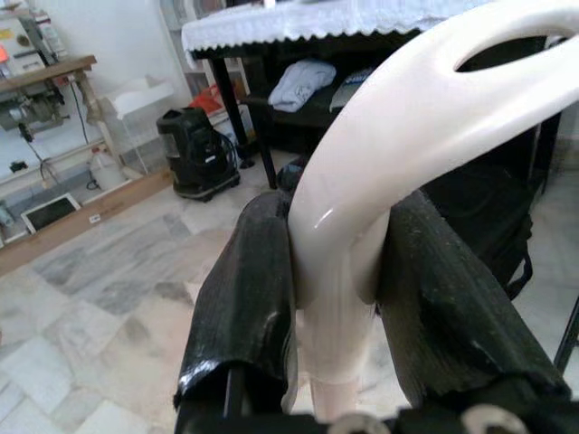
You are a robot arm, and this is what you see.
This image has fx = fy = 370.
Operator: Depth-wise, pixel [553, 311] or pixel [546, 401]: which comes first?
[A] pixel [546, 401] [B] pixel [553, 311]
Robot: [A] pixel [546, 401]
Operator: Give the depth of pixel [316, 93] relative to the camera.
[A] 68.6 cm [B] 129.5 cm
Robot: [B] 129.5 cm
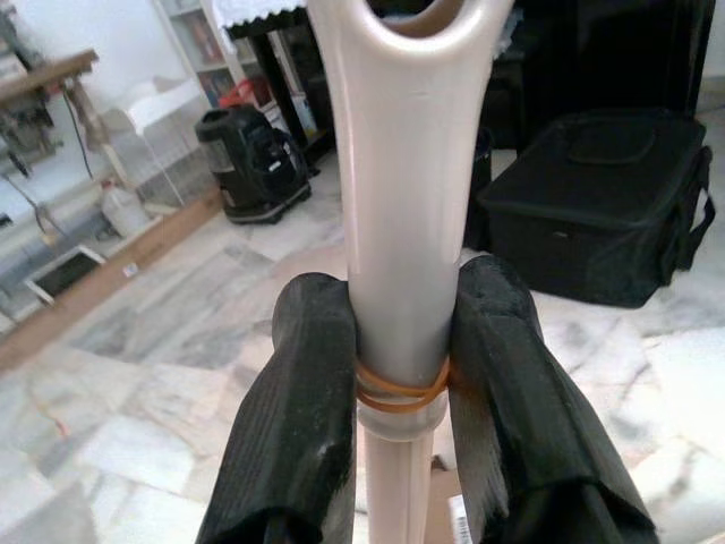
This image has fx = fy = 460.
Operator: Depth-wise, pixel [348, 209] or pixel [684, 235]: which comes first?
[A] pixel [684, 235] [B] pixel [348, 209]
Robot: [B] pixel [348, 209]
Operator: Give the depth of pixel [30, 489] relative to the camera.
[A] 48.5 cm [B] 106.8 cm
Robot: [B] 106.8 cm
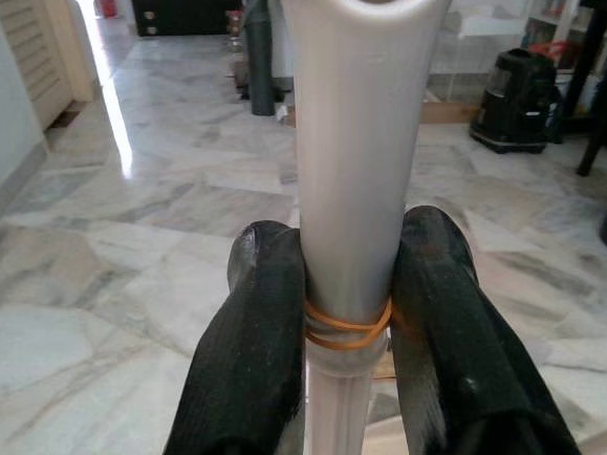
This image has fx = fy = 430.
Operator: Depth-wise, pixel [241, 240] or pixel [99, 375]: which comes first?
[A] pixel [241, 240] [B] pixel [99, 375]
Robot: [A] pixel [241, 240]
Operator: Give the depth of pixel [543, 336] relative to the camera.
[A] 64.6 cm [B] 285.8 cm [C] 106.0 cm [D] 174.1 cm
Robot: [C] 106.0 cm
